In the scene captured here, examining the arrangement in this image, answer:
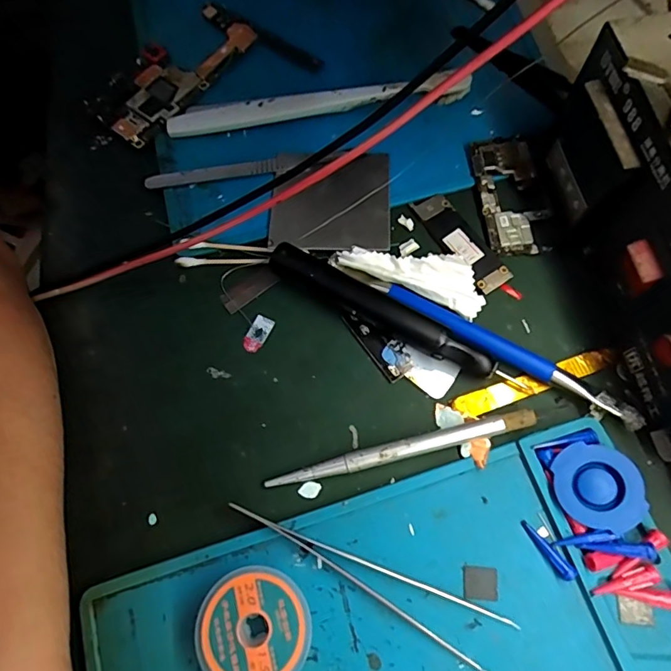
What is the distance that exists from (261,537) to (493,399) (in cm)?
12.8

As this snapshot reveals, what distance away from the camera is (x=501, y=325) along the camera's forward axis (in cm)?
24.8

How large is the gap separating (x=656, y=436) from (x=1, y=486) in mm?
276

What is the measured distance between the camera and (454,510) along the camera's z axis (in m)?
0.216

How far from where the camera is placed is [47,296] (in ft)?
0.845

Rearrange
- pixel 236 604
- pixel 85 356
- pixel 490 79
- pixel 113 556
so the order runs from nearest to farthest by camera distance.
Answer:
pixel 236 604 < pixel 113 556 < pixel 85 356 < pixel 490 79

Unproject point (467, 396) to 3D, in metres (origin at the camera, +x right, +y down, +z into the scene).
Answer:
(0.065, 0.030, 0.235)

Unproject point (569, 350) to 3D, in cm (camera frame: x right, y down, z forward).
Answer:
(12.0, 0.8, 24.3)

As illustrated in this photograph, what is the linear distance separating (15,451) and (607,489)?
0.812 feet

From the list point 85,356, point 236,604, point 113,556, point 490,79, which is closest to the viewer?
point 236,604

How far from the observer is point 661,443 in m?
0.215

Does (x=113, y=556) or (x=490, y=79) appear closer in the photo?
(x=113, y=556)

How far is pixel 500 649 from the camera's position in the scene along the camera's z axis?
196 mm

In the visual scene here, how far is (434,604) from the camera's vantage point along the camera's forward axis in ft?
0.666

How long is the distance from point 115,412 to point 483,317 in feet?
0.639

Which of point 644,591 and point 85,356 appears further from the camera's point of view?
point 85,356

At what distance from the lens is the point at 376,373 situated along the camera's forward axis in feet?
0.793

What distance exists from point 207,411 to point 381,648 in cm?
13.1

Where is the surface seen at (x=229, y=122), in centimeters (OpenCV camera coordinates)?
(-6.4, -12.9, 28.7)

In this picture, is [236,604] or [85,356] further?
[85,356]

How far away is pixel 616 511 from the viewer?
201mm

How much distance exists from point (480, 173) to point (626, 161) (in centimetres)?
9.0

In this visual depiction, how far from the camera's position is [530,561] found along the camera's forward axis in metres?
0.208
